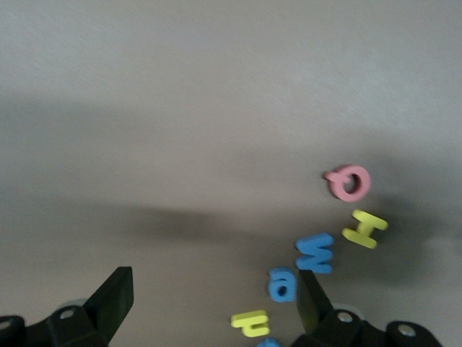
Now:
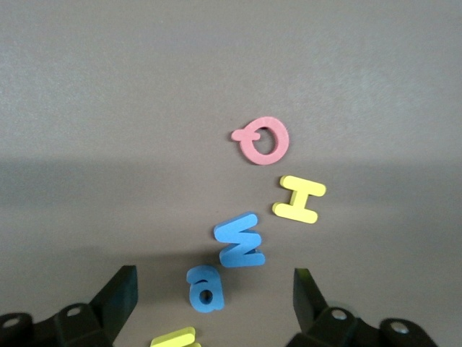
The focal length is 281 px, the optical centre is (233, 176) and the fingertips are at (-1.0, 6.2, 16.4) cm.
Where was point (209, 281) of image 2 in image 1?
[287, 280]
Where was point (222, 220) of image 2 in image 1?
[305, 236]
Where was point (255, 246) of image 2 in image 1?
[326, 259]
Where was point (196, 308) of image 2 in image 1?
[273, 298]
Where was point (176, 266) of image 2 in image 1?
[262, 265]
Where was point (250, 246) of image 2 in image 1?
[323, 259]
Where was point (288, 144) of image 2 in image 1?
[369, 189]
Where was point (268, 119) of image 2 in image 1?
[359, 169]
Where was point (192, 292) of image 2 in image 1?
[272, 286]
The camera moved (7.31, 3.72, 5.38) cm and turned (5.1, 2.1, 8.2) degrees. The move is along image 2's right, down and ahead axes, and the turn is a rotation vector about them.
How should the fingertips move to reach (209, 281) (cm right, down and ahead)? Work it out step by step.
Match in image 1: (287, 280)
Lens distortion: small
Corrected for the turn = (287, 280) rotated by (-5.1, -2.1, -8.2) degrees = (295, 300)
Parallax in x = 295 - 209 = 86 px
Pixels from centre = 295 - 233 = 62 px
Depth = (focal length * move right - pixels from centre * move ahead) / parallax = (281 * 7.31 - 62 * 5.38) / 86 = (2054.11 - 333.56) / 86 = 1720.55 / 86 = 20.0 cm
Right of the camera = (x - centre x) * depth / focal length = (209 - 233) * 20.0 / 281 = -1.7 cm
Down from the camera = (y - centre y) * depth / focal length = (281 - 176) * 20.0 / 281 = 7.5 cm
From the fingertips = (right, down, depth) - fingertips = (-1.7, 7.5, 20.0) - (-1.0, 6.2, 16.4) = (-0.7, 1.3, 3.6) cm
Between the fingers? no
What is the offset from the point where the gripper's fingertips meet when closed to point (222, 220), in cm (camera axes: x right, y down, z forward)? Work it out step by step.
Match in image 1: (305, 236)
Lens distortion: small
Corrected for the turn = (305, 236) rotated by (-5.1, -2.1, -8.2) degrees = (305, 252)
Parallax in x = 305 - 222 = 83 px
Pixels from centre = 305 - 233 = 72 px
Depth = (focal length * move right - pixels from centre * move ahead) / parallax = (281 * 7.31 - 72 * 5.38) / 83 = (2054.11 - 387.36) / 83 = 1666.75 / 83 = 20.1 cm
Right of the camera = (x - centre x) * depth / focal length = (222 - 233) * 20.1 / 281 = -0.8 cm
Down from the camera = (y - centre y) * depth / focal length = (220 - 176) * 20.1 / 281 = 3.1 cm
From the fingertips = (right, down, depth) - fingertips = (-0.8, 3.1, 20.1) - (-1.0, 6.2, 16.4) = (0.2, -3.1, 3.7) cm
Between the fingers? no
